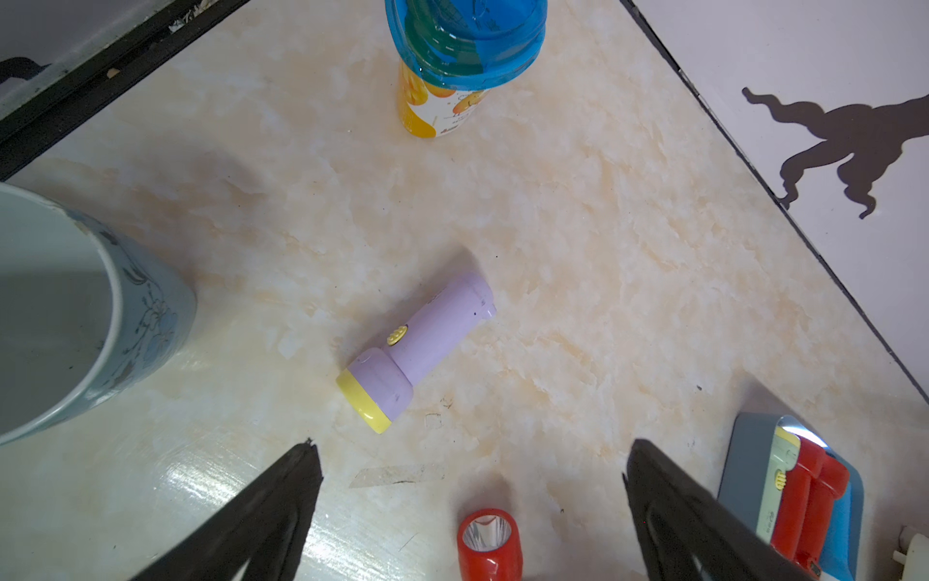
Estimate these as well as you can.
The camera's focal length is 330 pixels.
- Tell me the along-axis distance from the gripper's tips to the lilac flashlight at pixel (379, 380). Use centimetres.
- Approx. 9.0 centimetres.
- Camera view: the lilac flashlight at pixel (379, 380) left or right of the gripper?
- Confirmed: left.
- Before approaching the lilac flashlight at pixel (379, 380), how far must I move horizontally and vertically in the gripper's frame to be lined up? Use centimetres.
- It's 5.4 centimetres left and 5.4 centimetres down.
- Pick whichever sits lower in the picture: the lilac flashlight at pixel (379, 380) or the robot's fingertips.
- The robot's fingertips are lower in the picture.
